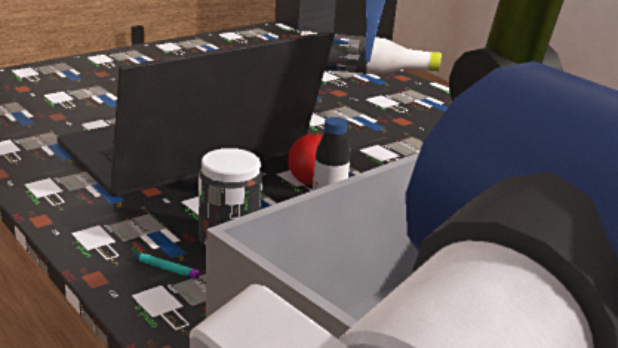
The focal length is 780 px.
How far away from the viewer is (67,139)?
125.3 cm

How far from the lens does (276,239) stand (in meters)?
0.766

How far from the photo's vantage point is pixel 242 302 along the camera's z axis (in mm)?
264

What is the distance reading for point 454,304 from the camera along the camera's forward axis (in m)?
0.253

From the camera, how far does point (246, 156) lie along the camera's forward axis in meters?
0.986

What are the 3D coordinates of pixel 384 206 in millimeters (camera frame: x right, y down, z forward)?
(81, 36, 873)

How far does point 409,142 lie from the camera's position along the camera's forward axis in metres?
1.357

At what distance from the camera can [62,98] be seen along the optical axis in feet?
4.766

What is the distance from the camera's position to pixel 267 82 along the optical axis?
1.148 m

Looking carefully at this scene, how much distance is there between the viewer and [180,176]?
1.164 metres
